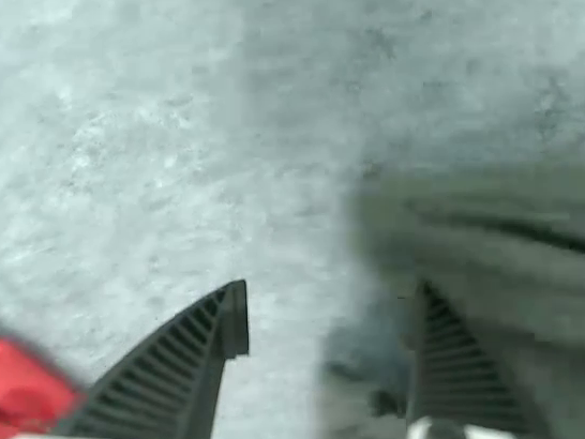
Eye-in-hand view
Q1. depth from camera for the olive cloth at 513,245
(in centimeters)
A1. 18.5 cm from the camera.

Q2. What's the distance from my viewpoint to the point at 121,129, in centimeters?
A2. Roughly 18.4 cm.

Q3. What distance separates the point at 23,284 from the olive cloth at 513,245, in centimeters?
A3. Straight line: 19.6 cm.

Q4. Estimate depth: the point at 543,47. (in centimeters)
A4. It's about 17.2 cm away.

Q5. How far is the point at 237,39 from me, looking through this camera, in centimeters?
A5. The depth is 17.7 cm.

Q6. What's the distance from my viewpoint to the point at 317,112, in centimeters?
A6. Somewhere near 18.0 cm.

